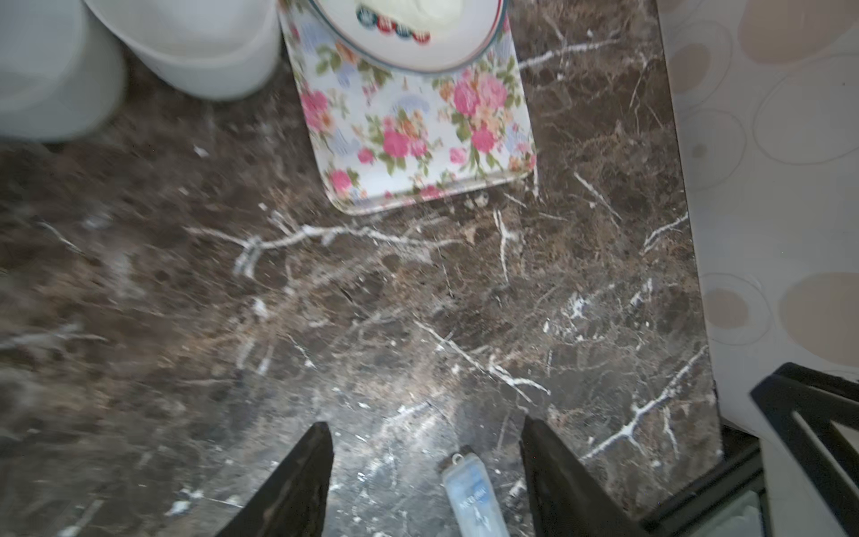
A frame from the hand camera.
Distance of the case located at (475, 497) from the gripper fingertips? In centimeters, please. No need to be exact. Answer in JSON. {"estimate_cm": 24}
